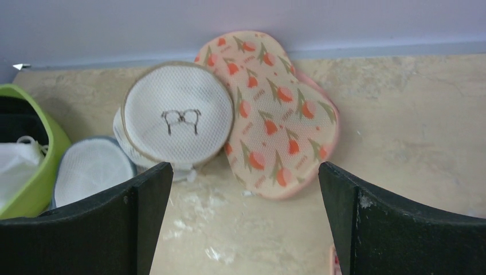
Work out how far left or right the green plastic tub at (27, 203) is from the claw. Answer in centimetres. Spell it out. Left: thirty-six centimetres.
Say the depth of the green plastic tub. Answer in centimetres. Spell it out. Forty centimetres.
